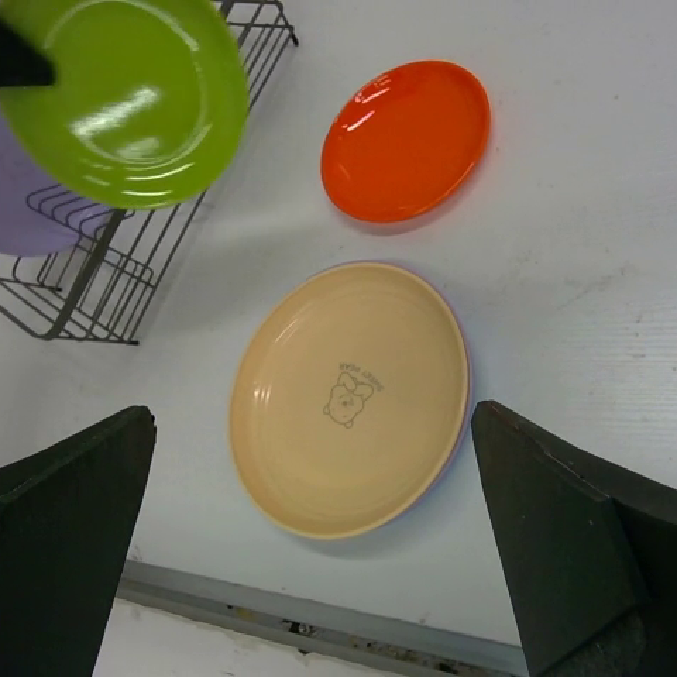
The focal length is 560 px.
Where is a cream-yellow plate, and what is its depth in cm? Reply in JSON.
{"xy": [351, 384], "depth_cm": 41.3}
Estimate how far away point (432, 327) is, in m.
0.385
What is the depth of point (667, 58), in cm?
38.6
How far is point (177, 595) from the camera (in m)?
0.468
